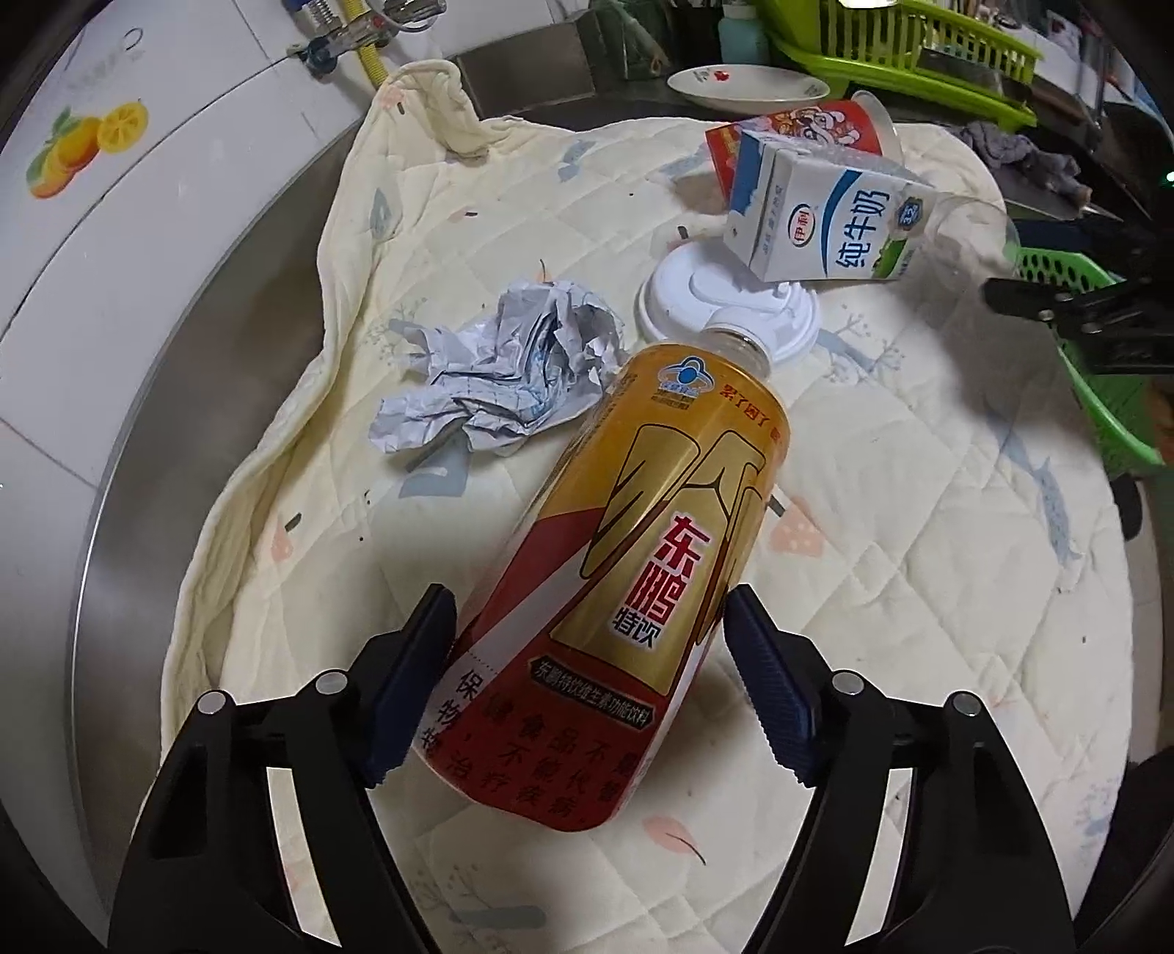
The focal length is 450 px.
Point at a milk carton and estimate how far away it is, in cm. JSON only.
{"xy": [813, 210], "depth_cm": 15.2}
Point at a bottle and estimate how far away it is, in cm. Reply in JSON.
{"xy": [580, 647], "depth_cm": 8.9}
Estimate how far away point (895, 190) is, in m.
0.143
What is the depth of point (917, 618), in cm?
13.3
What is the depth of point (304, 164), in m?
0.254
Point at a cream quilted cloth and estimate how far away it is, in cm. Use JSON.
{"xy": [939, 538], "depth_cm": 14.2}
